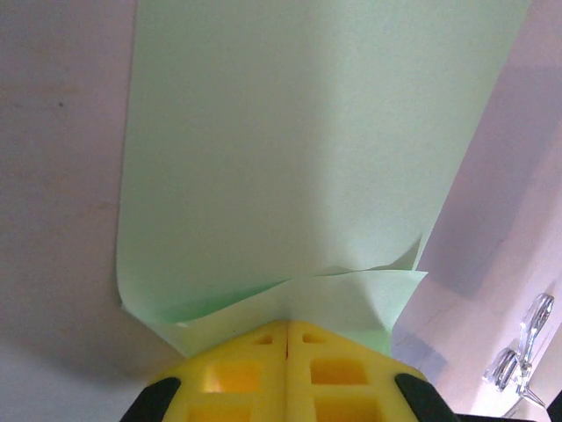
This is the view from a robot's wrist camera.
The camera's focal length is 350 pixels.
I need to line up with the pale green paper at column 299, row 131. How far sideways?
0.2 centimeters right.
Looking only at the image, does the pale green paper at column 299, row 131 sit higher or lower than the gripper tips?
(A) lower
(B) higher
B
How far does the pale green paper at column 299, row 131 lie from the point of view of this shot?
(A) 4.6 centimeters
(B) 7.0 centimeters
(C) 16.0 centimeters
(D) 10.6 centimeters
B
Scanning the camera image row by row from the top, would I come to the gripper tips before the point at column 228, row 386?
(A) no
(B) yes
B
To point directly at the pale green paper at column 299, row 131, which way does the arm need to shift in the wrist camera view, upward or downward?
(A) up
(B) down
A
